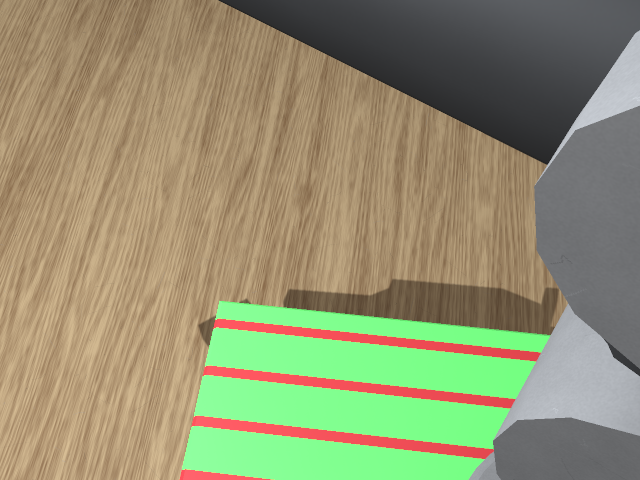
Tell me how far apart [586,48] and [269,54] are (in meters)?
1.430

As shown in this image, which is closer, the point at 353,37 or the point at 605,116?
the point at 605,116

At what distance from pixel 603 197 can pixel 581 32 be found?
0.035m

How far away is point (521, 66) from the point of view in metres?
0.196

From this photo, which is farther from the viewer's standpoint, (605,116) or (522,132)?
(522,132)

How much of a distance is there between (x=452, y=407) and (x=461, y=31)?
298mm

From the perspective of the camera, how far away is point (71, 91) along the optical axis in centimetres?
153.8

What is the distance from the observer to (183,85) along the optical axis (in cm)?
154.4

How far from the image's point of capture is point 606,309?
19.8 cm

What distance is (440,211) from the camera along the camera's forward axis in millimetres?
1388

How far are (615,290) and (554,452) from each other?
0.077 m

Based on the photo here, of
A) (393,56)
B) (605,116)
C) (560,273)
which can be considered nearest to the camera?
(605,116)

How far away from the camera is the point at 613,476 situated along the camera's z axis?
245 mm

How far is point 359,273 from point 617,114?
1168mm

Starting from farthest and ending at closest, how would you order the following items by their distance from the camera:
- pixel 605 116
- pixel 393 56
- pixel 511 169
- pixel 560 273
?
pixel 511 169, pixel 393 56, pixel 560 273, pixel 605 116

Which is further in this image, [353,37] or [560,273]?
[353,37]

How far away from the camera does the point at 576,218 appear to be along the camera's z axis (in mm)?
183

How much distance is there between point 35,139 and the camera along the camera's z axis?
147.8 cm

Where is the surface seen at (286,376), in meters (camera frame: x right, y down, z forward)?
(-0.017, 0.069, 0.481)

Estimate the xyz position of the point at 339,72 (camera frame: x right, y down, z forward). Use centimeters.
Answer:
(3.2, -27.3, 155.8)

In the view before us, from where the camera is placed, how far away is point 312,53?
1.584 meters

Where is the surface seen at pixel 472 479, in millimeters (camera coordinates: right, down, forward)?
(66, 104, 414)
